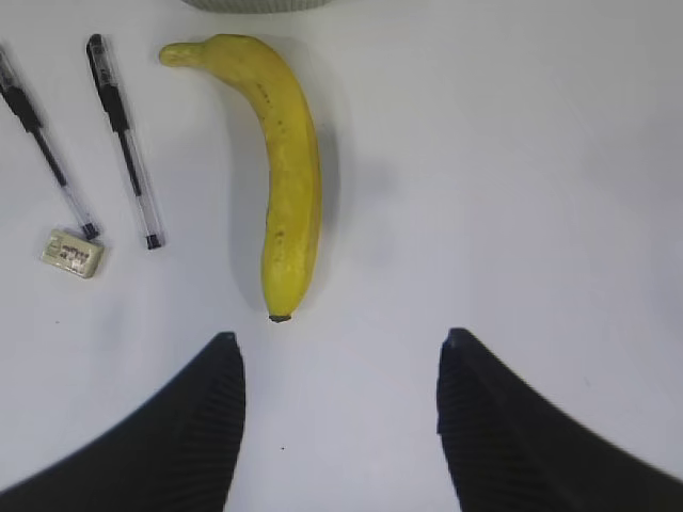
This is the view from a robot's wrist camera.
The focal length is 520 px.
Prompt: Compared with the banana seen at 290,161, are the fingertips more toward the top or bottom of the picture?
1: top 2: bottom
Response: 2

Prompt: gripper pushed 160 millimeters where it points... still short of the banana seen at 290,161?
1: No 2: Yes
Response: 2

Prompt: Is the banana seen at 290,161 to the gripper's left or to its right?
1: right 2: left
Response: 2

